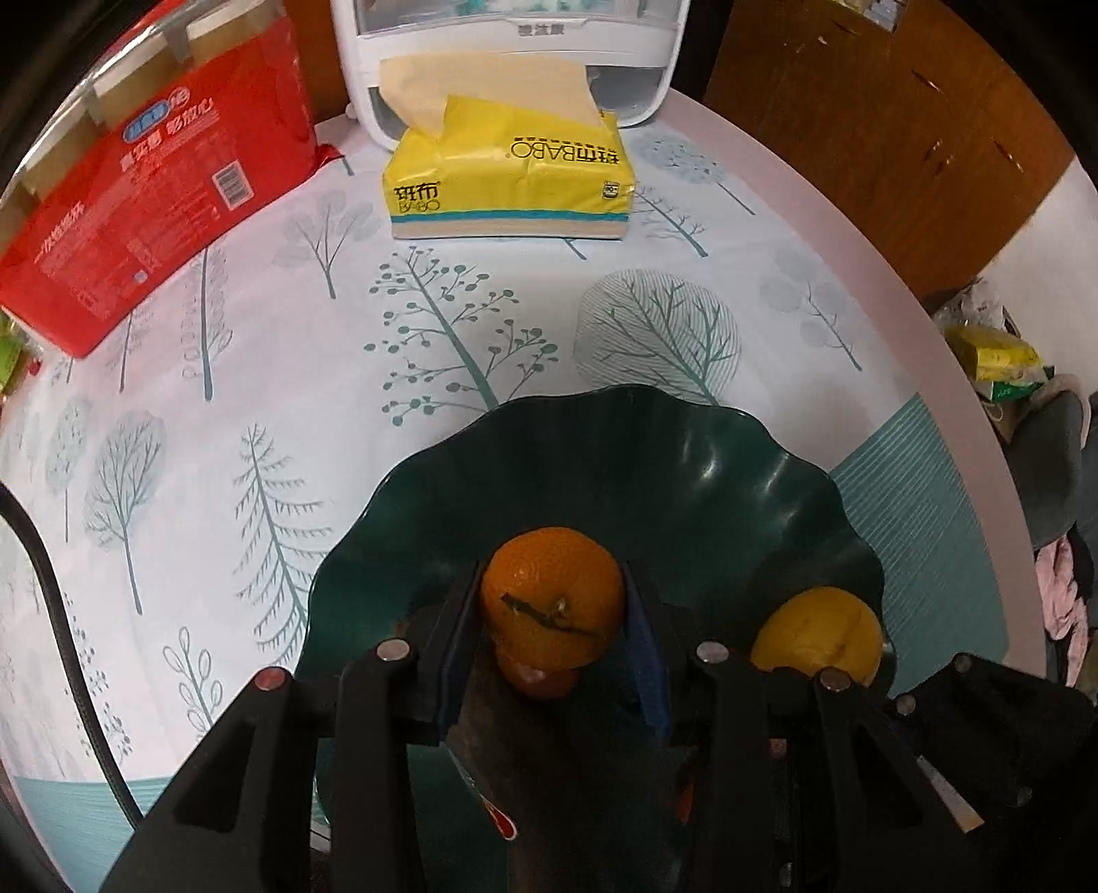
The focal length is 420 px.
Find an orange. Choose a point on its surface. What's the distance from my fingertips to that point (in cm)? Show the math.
Where the fingertips would meet: at (545, 575), depth: about 13.1 cm
Orange: at (553, 596), depth: about 9.7 cm
Ahead = object depth - fingertip depth = 9.7 - 13.1 = -3.4 cm
Right of the fingertips: about 0.2 cm
Down from the fingertips: about -0.4 cm
Total distance = sqrt(ahead^2 + right^2 + down^2) = sqrt((-3.4)^2 + 0.2^2 + (-0.4)^2) = 3.4 cm
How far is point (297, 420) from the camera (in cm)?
17.1
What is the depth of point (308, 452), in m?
0.167
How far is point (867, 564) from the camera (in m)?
0.137
